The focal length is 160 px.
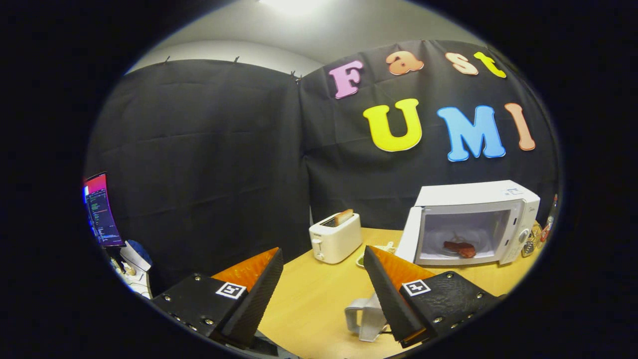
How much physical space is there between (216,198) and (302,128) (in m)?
0.74

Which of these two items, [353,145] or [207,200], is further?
[353,145]

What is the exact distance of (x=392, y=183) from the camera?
78.0 cm

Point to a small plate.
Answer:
(361,261)

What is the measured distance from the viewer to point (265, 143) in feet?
2.72

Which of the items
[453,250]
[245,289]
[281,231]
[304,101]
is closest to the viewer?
[245,289]

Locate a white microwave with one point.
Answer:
(499,200)

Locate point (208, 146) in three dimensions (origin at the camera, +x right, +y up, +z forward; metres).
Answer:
(-0.531, 0.210, 0.599)

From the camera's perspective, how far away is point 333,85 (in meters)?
0.91

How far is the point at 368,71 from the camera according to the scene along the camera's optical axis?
74.3cm

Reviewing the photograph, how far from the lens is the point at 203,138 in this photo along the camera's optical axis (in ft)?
1.89

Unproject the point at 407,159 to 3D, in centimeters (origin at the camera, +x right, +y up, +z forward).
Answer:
(41.6, 15.1, 72.0)

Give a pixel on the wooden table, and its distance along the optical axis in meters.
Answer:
[319,299], 0.337 meters

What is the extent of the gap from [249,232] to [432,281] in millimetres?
824

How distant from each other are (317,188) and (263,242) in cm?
50.0

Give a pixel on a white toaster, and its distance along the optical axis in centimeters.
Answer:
(335,236), 48.8 centimeters

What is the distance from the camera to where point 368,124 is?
32.23 inches

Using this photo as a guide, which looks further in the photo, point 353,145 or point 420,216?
point 353,145

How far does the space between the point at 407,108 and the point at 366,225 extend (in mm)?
764

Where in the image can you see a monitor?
(102,209)

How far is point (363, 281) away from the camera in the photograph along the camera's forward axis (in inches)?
15.39

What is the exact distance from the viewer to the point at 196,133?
54.8 cm
